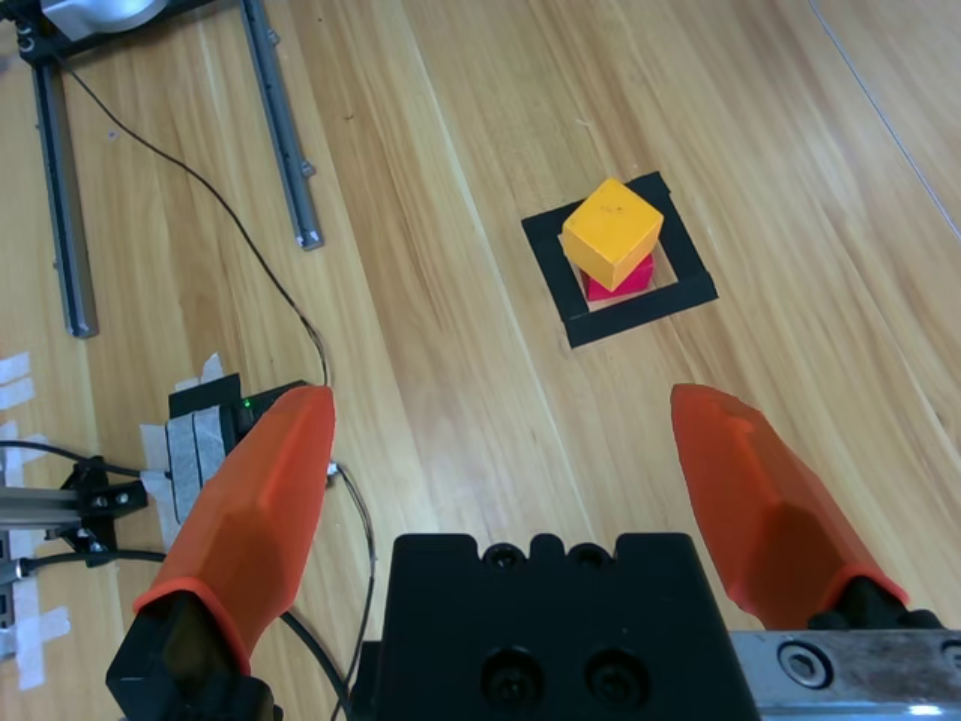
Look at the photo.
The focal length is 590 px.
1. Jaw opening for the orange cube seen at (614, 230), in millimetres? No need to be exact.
Around 51 millimeters, I'd say.
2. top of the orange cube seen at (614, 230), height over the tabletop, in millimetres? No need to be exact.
Its top is 79 millimeters up.
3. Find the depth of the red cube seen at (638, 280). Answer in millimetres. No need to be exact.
Maybe 378 millimeters.
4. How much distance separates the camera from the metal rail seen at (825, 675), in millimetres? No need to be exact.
I'd estimate 72 millimeters.
